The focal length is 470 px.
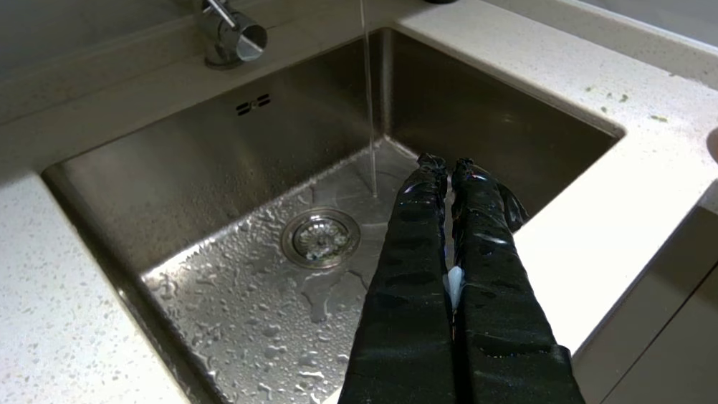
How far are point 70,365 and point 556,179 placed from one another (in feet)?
1.878

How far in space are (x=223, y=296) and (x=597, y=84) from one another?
568mm

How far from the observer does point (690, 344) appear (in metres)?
0.597

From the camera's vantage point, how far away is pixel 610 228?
419mm

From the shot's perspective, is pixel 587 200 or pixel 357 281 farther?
pixel 357 281

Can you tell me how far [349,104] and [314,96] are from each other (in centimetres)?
7.4

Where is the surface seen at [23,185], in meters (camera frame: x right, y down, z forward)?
(-0.335, -0.016, 0.505)

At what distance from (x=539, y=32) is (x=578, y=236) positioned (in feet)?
1.342

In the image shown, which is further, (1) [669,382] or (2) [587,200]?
(1) [669,382]

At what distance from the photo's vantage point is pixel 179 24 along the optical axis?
652 millimetres

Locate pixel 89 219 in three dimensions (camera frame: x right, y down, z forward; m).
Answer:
(-0.308, 0.021, 0.572)

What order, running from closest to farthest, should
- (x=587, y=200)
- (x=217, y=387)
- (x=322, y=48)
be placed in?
(x=587, y=200)
(x=217, y=387)
(x=322, y=48)

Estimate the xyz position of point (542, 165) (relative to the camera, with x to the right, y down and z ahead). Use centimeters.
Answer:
(25.6, -5.1, 64.1)

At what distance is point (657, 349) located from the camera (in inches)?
25.40

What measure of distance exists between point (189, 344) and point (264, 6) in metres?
0.482

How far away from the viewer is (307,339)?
0.607 meters

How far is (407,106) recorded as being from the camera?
807mm

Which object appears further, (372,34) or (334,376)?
(372,34)

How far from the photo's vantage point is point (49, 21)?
1.872ft

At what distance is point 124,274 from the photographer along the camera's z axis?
2.057ft

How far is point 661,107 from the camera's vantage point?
553 mm

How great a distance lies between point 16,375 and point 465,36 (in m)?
0.649

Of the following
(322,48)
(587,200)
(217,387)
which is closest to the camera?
(587,200)
